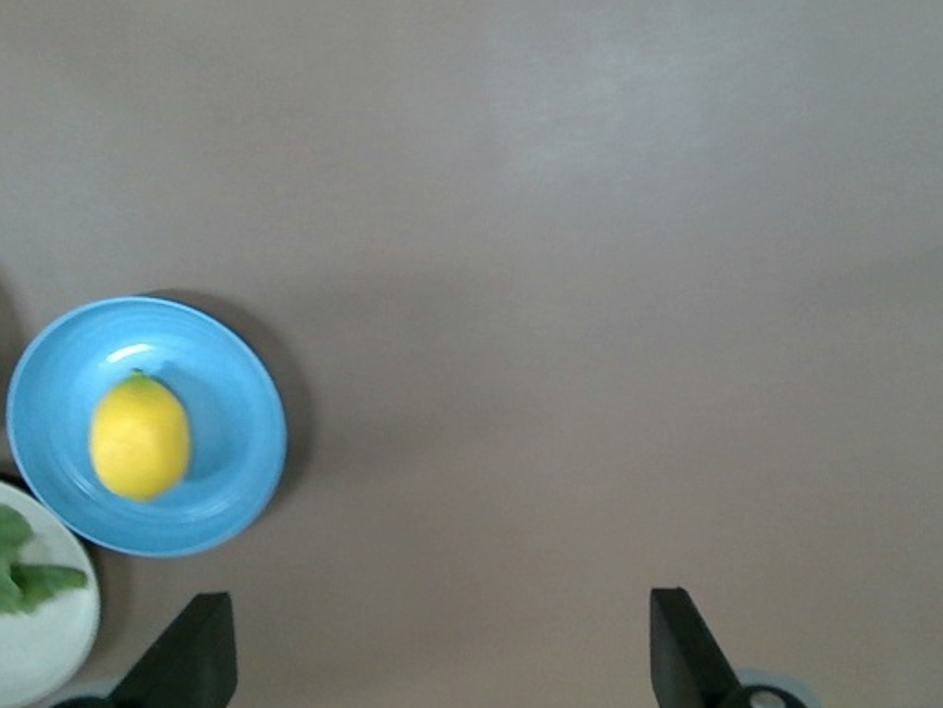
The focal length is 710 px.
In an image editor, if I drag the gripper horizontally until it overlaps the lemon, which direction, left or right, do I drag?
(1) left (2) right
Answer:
(1) left
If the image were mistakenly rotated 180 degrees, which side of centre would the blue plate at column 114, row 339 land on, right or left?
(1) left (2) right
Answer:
(2) right
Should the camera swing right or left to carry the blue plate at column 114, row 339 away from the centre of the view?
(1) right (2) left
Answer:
(1) right
